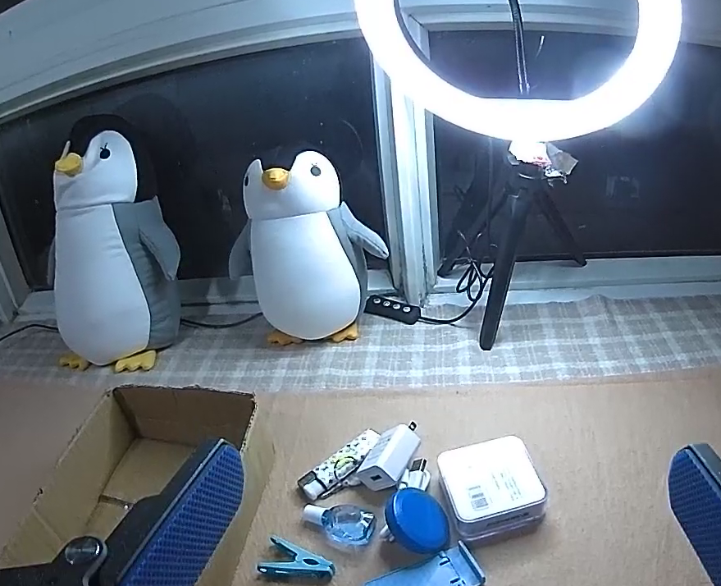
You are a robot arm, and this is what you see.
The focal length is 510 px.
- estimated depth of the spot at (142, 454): 436 millimeters
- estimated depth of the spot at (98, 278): 535 millimeters
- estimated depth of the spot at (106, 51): 485 millimeters
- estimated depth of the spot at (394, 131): 504 millimeters
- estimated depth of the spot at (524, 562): 302 millimeters
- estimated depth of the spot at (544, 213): 581 millimeters
